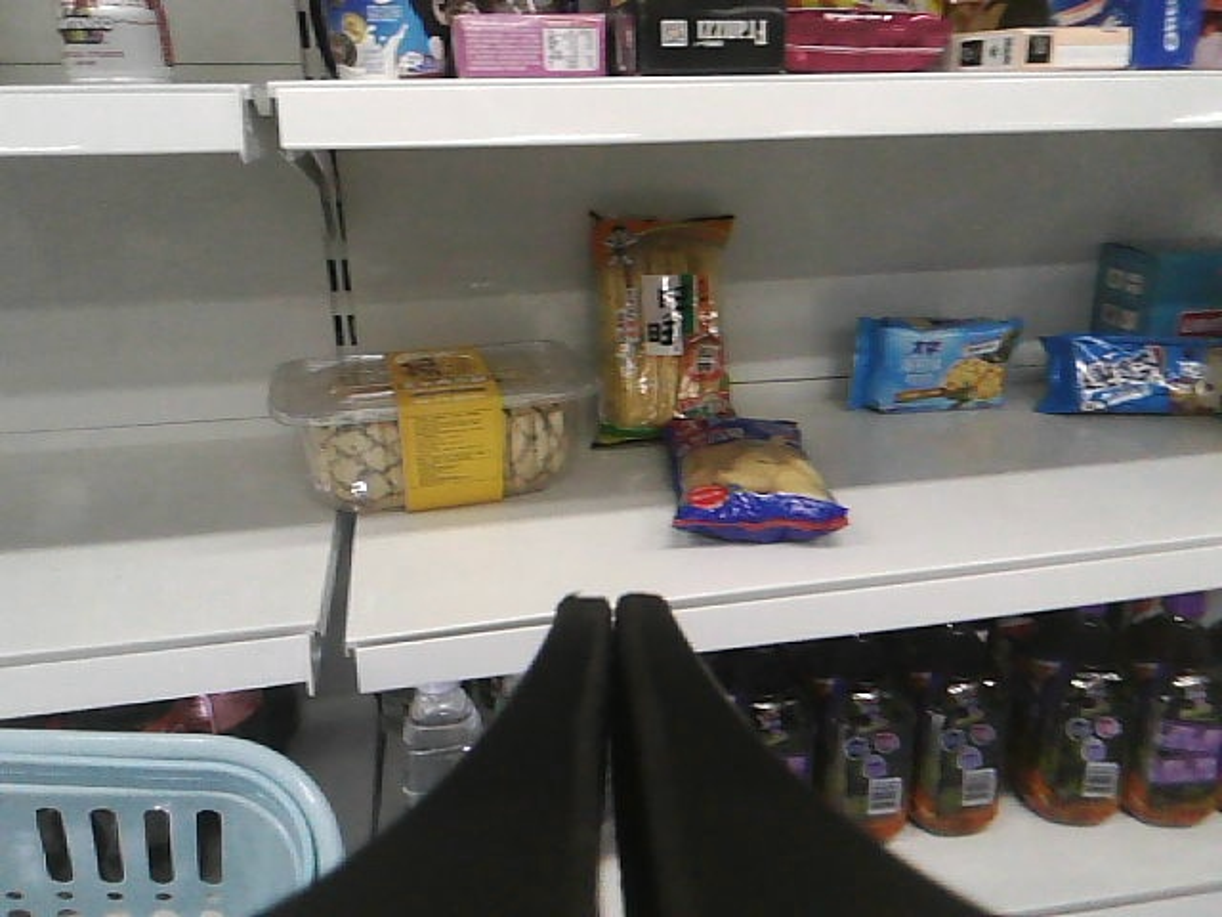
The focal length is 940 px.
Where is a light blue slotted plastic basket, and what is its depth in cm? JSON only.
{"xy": [121, 822], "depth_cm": 31.5}
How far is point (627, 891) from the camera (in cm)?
9.0
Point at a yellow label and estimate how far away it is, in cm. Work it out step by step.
Location: (451, 419)
Edge pixels: (400, 432), (502, 419)
Size in the image = √((502 - 400)² + (432 - 419)²) = 103 px
Physical size ≈ 7.1 cm
Distance from the camera = focal length × physical size / size in the image = 940 × 7.1 / 103 = 64.8 cm
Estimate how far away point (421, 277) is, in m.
0.83
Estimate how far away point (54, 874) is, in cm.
32.4
